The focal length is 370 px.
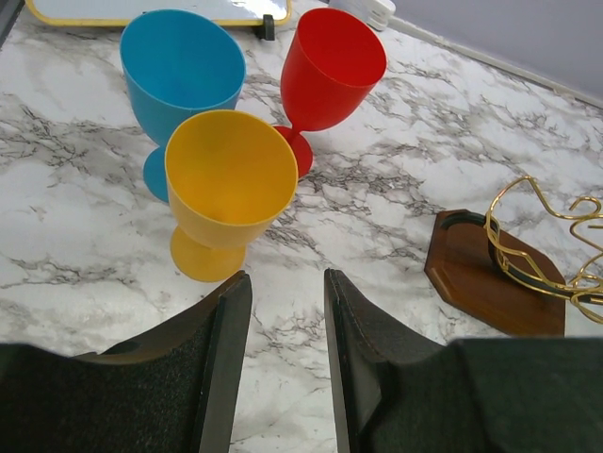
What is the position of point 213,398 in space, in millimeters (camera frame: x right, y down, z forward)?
(-21, 38, 85)

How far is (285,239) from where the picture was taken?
0.407 m

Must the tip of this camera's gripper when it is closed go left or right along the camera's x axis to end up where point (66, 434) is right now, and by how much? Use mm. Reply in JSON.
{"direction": "left", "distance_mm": 18}

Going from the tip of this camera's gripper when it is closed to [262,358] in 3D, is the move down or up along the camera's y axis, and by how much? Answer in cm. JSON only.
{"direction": "down", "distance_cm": 10.3}

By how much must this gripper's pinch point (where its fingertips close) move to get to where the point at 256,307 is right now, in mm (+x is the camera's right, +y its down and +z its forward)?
(-41, 57, 221)

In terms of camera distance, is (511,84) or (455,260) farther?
(511,84)

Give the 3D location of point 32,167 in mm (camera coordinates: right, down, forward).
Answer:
(-259, -61, 347)

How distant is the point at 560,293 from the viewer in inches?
17.57

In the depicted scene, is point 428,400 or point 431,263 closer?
point 428,400

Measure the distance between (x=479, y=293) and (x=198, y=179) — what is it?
358 mm

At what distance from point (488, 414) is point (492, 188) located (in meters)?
0.588

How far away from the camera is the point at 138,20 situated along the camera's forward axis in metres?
0.247

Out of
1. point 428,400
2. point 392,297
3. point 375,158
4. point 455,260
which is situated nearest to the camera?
point 428,400

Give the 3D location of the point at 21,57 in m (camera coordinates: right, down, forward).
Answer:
(-0.297, -0.182, 0.382)

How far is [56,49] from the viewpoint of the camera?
1.306 ft

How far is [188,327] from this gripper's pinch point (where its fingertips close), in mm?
66

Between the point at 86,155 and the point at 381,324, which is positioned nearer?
the point at 381,324

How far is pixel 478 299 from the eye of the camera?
17.53 inches

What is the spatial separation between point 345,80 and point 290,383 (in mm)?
294

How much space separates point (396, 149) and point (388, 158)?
0.070 ft

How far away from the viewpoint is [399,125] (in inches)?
20.90

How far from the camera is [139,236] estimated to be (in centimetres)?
35.7

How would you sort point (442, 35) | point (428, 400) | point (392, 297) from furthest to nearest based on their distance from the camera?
1. point (442, 35)
2. point (392, 297)
3. point (428, 400)

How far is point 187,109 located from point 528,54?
2.331 ft

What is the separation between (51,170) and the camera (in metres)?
0.352

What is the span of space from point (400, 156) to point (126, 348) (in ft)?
1.593

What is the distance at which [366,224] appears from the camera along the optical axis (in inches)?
17.72
